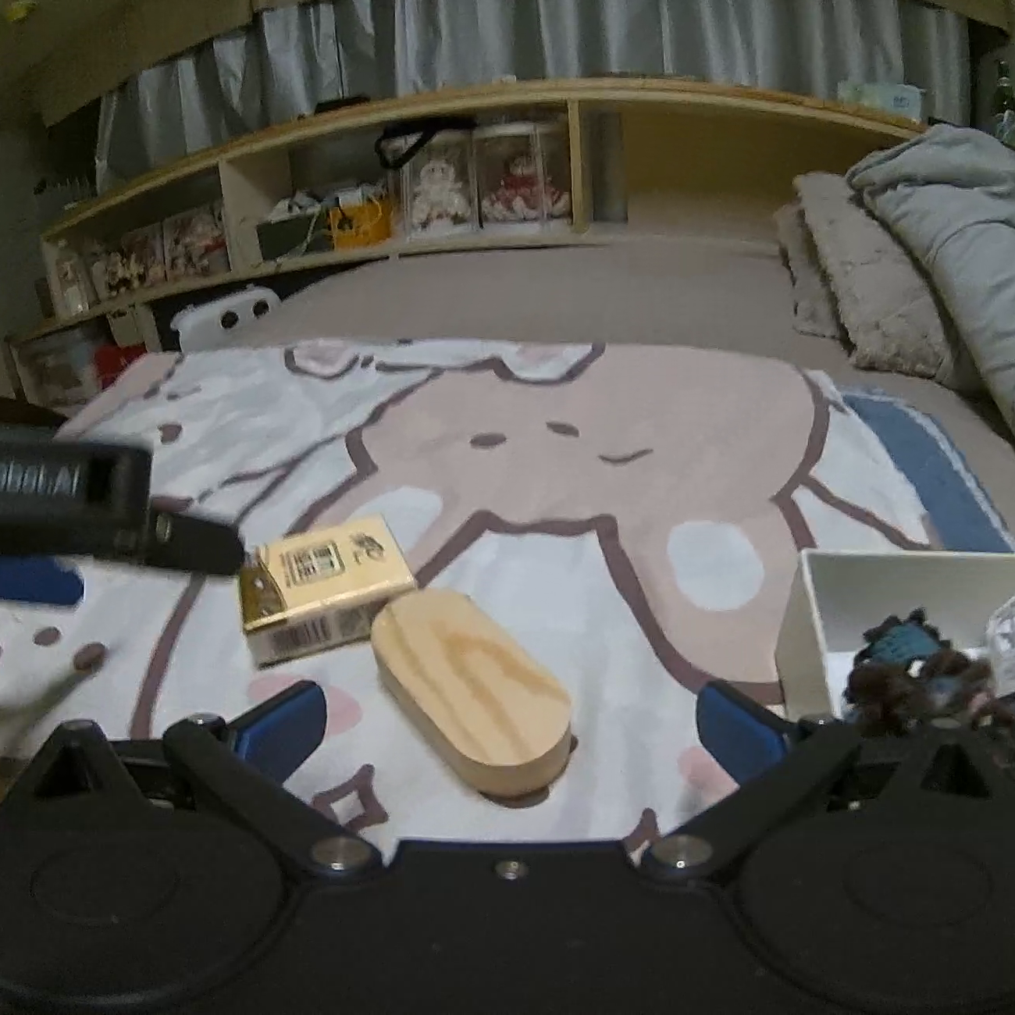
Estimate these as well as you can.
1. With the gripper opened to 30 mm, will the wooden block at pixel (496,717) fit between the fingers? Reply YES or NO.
NO.
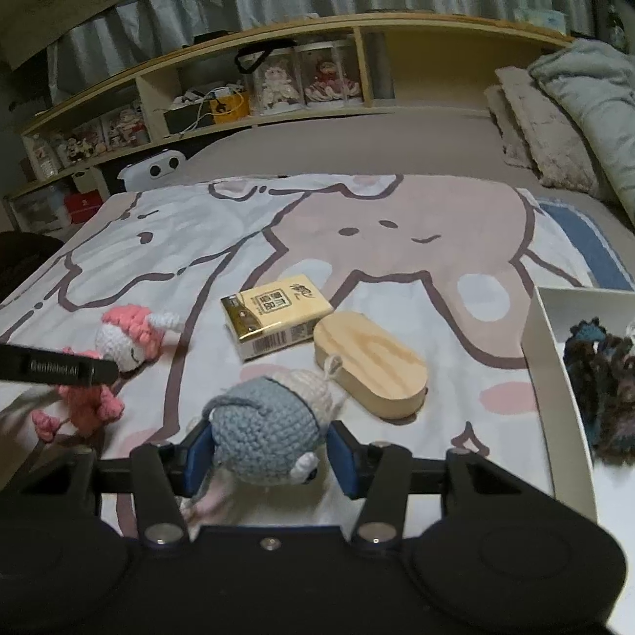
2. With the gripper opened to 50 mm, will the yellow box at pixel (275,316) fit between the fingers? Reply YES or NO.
NO.
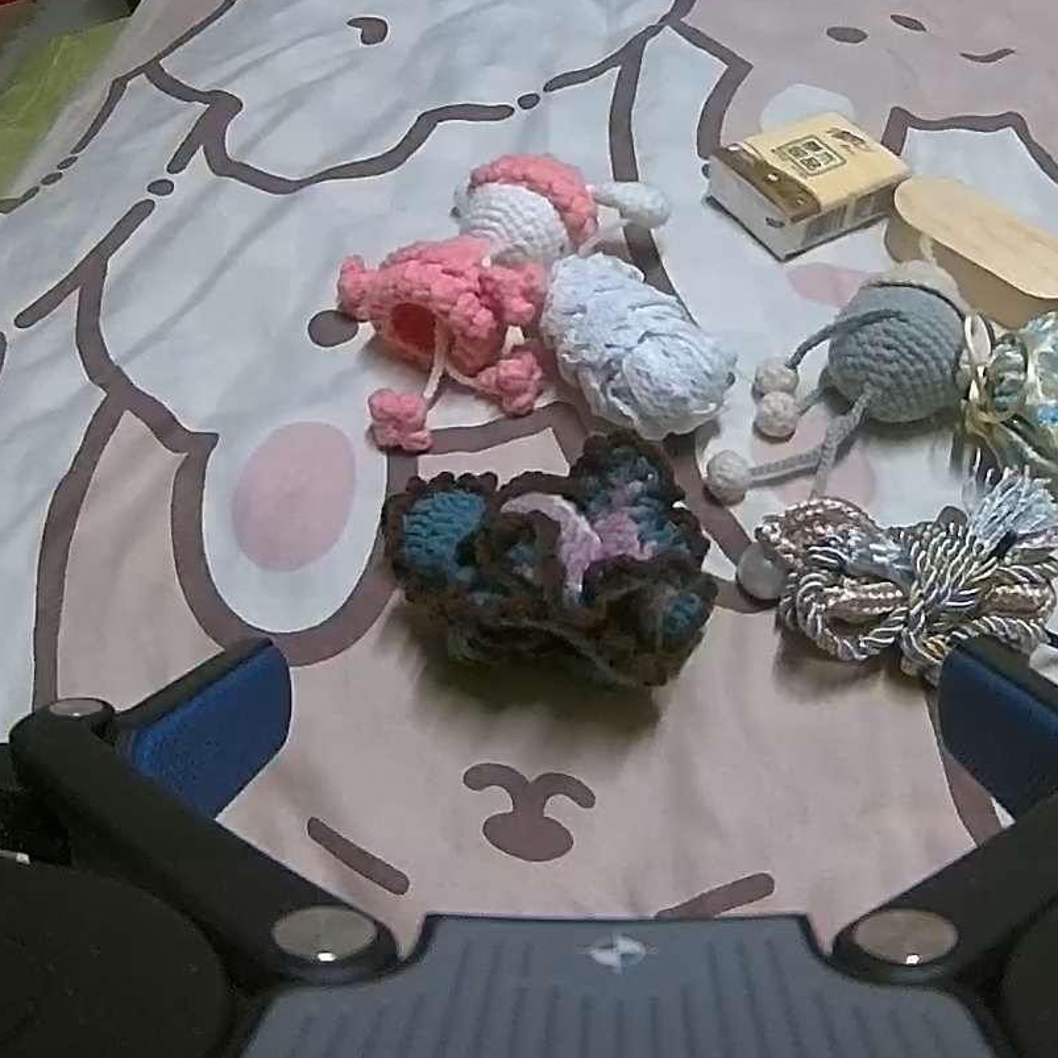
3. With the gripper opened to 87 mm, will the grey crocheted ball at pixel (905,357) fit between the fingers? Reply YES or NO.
YES.
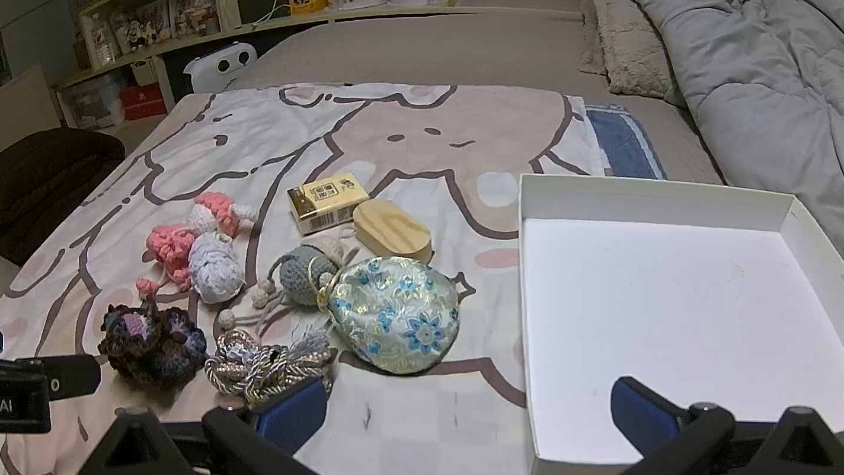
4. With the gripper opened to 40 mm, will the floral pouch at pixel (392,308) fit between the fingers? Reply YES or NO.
NO.
